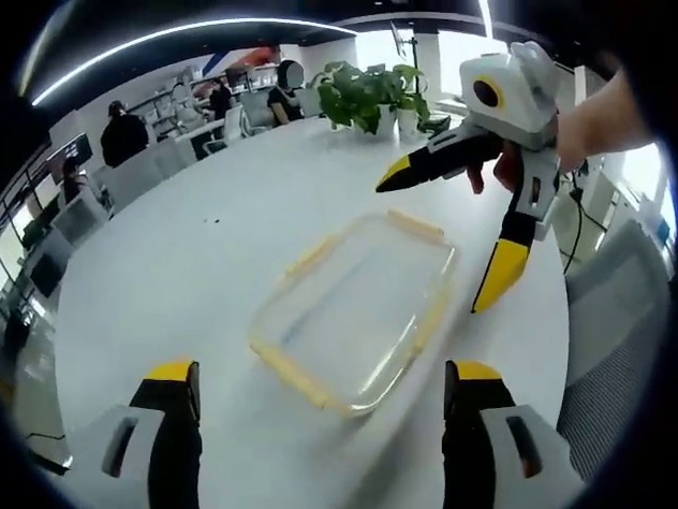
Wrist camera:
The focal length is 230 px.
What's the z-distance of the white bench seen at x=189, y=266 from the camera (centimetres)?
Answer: 30.1
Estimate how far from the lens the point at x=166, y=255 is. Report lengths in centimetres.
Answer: 32.9
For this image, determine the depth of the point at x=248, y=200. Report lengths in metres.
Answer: 0.434
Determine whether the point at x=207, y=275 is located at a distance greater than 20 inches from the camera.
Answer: No.
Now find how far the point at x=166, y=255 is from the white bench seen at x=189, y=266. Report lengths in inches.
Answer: 3.4
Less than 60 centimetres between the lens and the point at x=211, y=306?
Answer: Yes.
